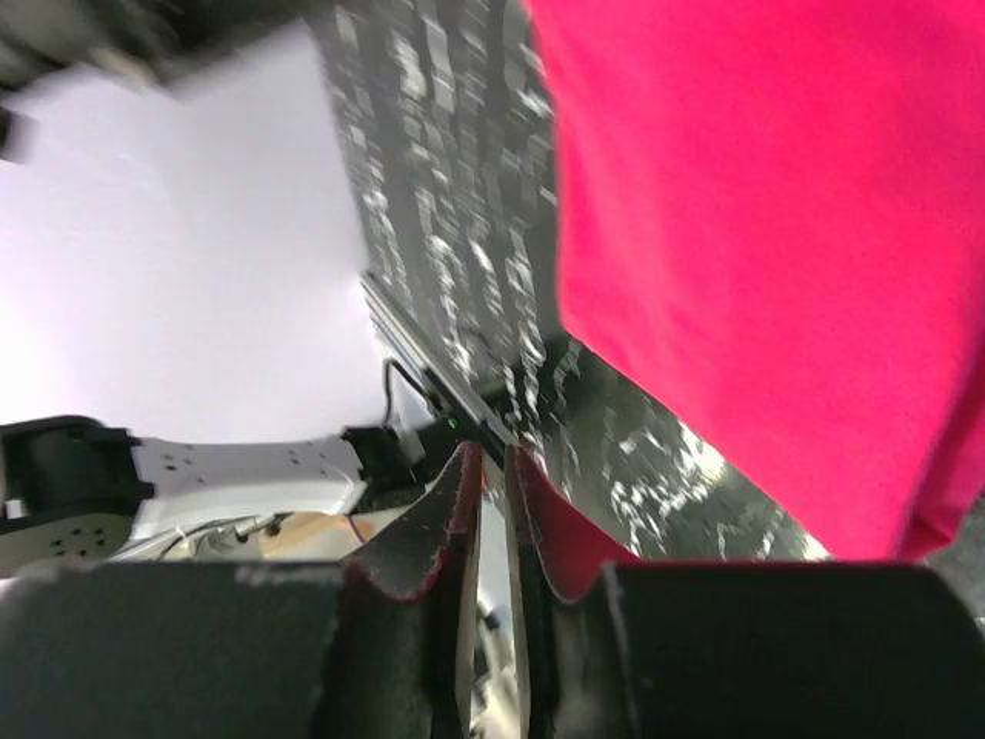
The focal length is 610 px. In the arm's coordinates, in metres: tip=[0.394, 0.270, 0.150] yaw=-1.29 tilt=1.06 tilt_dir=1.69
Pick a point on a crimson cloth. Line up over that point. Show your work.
Crimson cloth: pixel (771, 162)
Going straight down, the gripper lands at: (802, 317)
Error right in the picture ≈ -0.028 m
Error up in the picture ≈ 0.040 m
Picture right, in the arm's axes = (cos(yaw), sin(yaw)) = (cos(-1.29), sin(-1.29)) = (0.277, -0.961)
Picture up, in the arm's axes = (-sin(yaw), cos(yaw)) = (0.961, 0.277)
Move = error right · picture right + error up · picture up = -0.028 · (0.277, -0.961) + 0.040 · (0.961, 0.277) = (0.031, 0.038) m
Target = tip + move = (0.394, 0.270) + (0.031, 0.038) = (0.425, 0.308) m
Length of the move = √(0.031² + 0.038²) = 0.049 m
Lined up already (within 0.02 m)? 0.049 ≥ 0.02, so no
